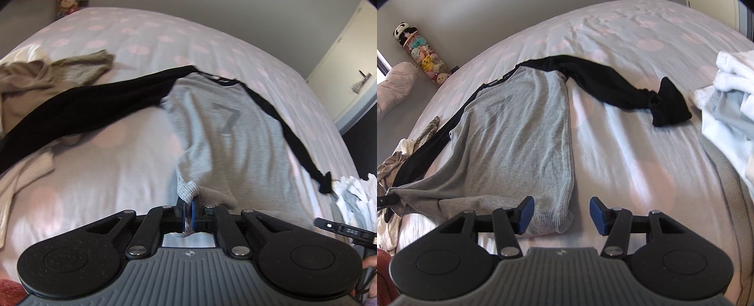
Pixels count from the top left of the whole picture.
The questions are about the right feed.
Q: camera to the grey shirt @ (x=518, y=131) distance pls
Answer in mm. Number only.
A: 323
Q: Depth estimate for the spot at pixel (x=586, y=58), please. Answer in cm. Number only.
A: 39.0
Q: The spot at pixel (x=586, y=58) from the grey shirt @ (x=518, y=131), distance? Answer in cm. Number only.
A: 25.5
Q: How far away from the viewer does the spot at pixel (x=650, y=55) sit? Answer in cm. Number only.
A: 31.5
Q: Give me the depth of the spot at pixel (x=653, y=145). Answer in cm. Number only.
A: 21.3
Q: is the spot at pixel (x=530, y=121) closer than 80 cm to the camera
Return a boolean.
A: True
